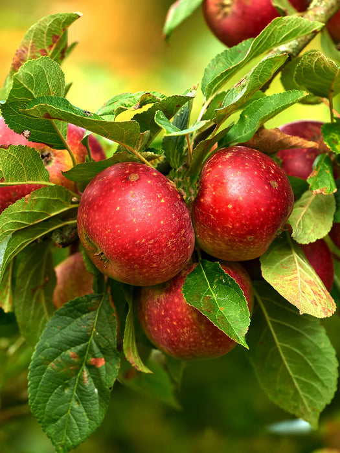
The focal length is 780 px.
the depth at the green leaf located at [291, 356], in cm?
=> 50.5
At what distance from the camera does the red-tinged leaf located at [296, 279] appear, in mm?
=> 449
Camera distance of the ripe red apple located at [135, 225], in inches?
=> 16.6
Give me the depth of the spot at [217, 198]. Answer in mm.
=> 436
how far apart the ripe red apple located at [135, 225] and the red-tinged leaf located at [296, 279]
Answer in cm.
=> 10.0
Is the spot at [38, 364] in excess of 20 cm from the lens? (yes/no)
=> yes
